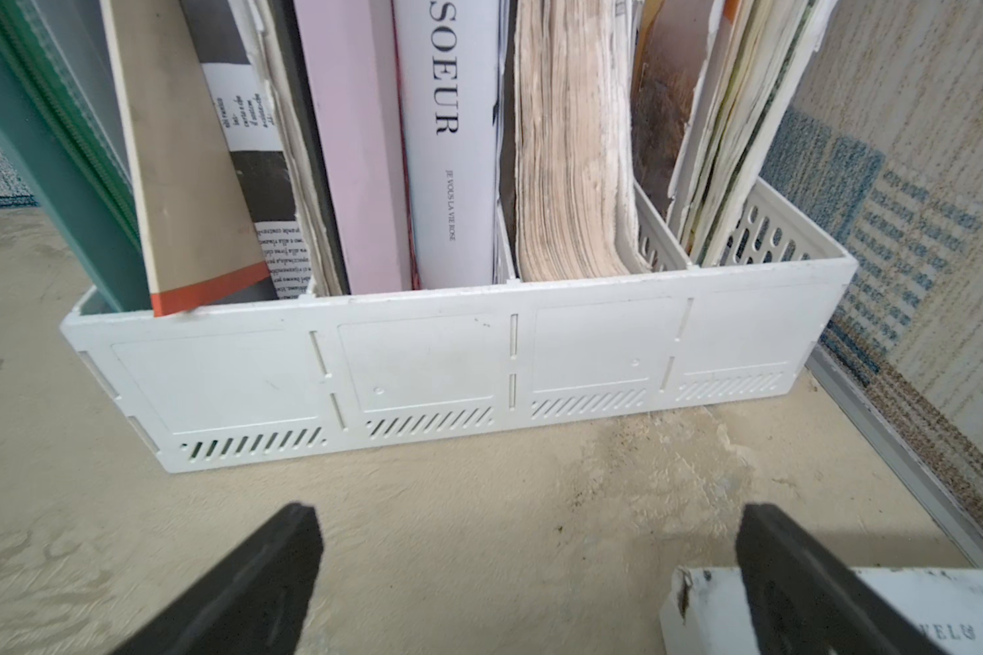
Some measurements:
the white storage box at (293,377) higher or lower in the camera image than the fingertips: higher
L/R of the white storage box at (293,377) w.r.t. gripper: left
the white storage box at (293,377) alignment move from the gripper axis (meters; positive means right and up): -0.101, -0.031
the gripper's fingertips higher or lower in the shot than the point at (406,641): higher
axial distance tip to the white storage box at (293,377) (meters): 0.088
